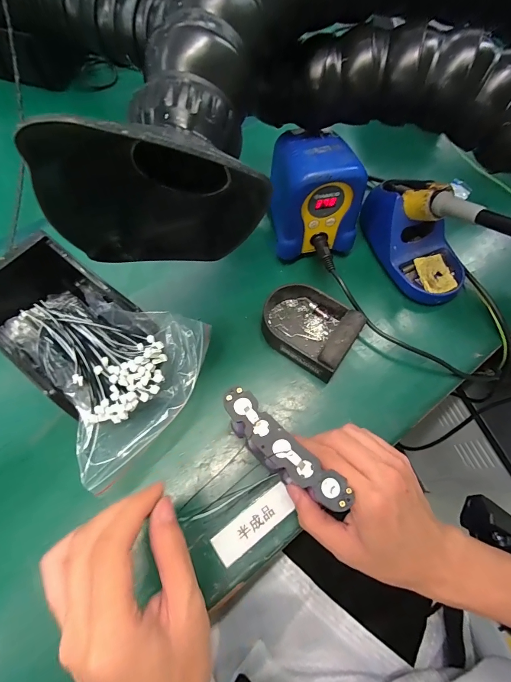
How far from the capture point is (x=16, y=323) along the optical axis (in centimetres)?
34.4

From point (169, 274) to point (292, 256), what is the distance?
5.96 inches

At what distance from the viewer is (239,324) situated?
38.0 centimetres

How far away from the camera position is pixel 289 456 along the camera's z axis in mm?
251

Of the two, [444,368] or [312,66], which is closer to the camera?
[312,66]

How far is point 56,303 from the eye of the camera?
365 millimetres

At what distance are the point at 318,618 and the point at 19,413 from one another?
386mm

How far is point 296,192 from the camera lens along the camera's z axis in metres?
0.332

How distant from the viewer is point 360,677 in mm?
341

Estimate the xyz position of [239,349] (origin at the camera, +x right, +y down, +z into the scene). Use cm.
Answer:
(-1.7, 0.9, 36.9)

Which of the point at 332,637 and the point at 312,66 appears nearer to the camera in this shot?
the point at 312,66

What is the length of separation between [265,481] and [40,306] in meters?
0.295

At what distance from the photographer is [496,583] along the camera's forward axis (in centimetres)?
26.0

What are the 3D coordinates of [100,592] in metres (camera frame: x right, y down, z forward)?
(-0.081, 0.132, 0.176)

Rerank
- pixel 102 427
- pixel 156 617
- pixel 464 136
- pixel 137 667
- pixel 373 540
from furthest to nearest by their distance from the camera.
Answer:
pixel 464 136, pixel 102 427, pixel 373 540, pixel 156 617, pixel 137 667

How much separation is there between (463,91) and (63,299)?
1.400 ft

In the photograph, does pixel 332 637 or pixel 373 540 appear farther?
pixel 332 637

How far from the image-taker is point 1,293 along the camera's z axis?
37.1 cm

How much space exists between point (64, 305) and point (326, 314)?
0.285m

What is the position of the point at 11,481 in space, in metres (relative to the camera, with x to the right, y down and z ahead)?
(-0.242, 0.139, 0.334)

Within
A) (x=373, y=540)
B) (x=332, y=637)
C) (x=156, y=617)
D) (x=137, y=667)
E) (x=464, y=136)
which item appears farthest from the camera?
(x=332, y=637)

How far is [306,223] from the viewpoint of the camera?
367 millimetres

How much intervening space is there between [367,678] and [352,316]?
366 mm
